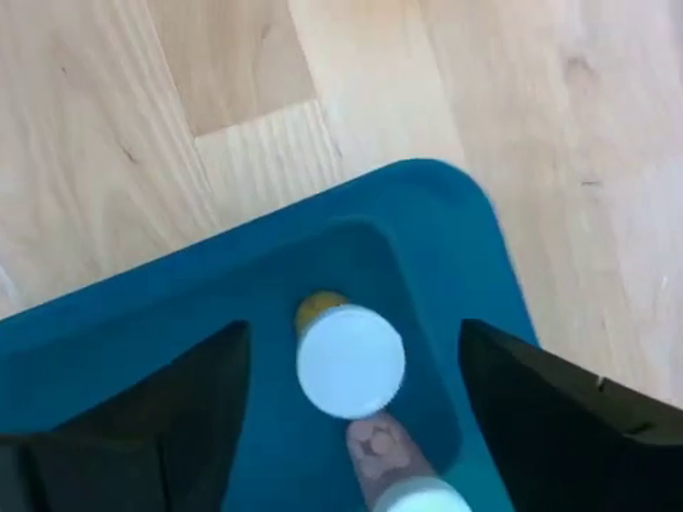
Which way should you move, and how far in each direction, so you point directly at the white cap at pixel (350,346) (mm)?

left 1 and down 2

I'd like the distance from the camera to the white cap at pixel (350,346). Answer in mm.

109

